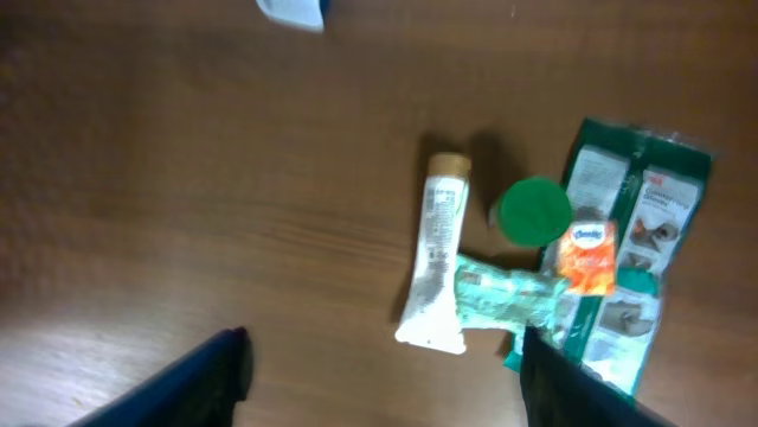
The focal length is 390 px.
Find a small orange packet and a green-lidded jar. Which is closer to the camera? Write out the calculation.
Small orange packet: at (588, 241), depth ≈ 40.4 cm
Green-lidded jar: at (530, 212), depth ≈ 36.4 cm
Depths: 36.4 < 40.4
Closer: green-lidded jar
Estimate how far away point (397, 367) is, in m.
0.449
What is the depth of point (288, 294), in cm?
47.3
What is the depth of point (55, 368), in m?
0.506
